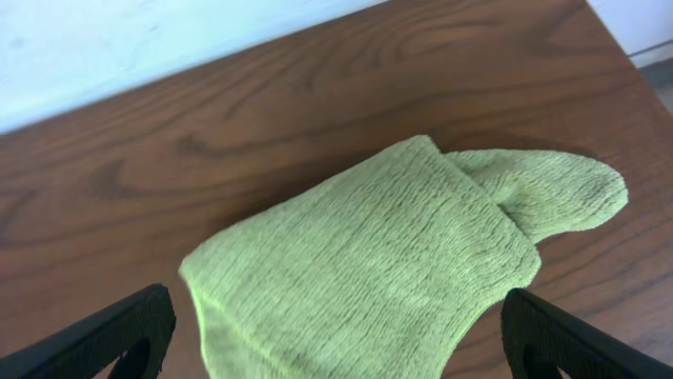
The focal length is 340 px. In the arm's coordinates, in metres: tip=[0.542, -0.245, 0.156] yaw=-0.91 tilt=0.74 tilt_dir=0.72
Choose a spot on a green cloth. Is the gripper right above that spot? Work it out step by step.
Green cloth: at (344, 285)
Going straight down, the gripper lands at: (343, 305)
Offset right in the picture ≈ 0.001 m
Offset up in the picture ≈ 0.012 m
Picture right, in the arm's axes = (cos(yaw), sin(yaw)) = (cos(-0.91), sin(-0.91)) = (0.614, -0.790)
Picture up, in the arm's axes = (-sin(yaw), cos(yaw)) = (0.790, 0.614)
Move = offset right × picture right + offset up × picture up = 0.001 × (0.614, -0.790) + 0.012 × (0.790, 0.614) = (0.010, 0.007) m
Goal = tip + move = (0.542, -0.245) + (0.010, 0.007) = (0.552, -0.238) m
Distance to move = √(0.010² + 0.007²) = 0.012 m
Lined up (within 0.02 m)? 0.012 < 0.02, so yes
